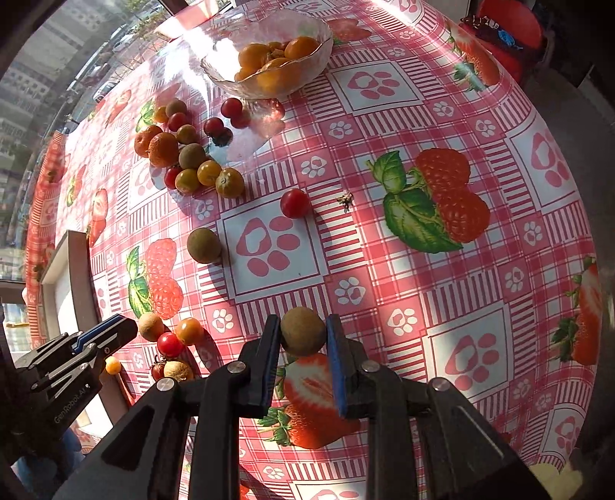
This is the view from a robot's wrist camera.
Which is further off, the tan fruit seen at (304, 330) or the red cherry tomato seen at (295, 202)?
The red cherry tomato.
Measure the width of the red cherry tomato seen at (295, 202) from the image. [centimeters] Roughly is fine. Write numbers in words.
Two centimetres.
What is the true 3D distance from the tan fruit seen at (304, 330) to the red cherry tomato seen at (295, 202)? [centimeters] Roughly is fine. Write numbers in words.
Eight centimetres.
